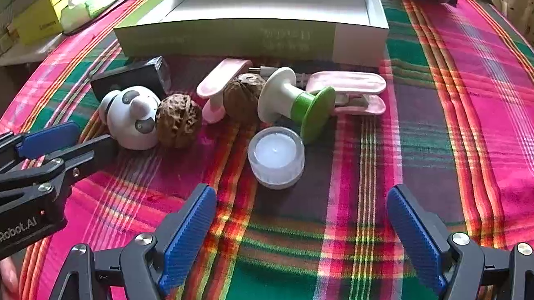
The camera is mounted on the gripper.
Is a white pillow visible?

no

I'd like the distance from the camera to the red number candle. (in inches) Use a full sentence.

I can't tell, because I don't see any red number candle.

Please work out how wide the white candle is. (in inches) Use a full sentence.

To fit around the white candle, the fingers should spread 1.1 inches.

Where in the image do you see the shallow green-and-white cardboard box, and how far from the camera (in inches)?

<256, 38>, 7.0 inches

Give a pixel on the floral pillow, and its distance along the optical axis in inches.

I can't tell, because I don't see any floral pillow.

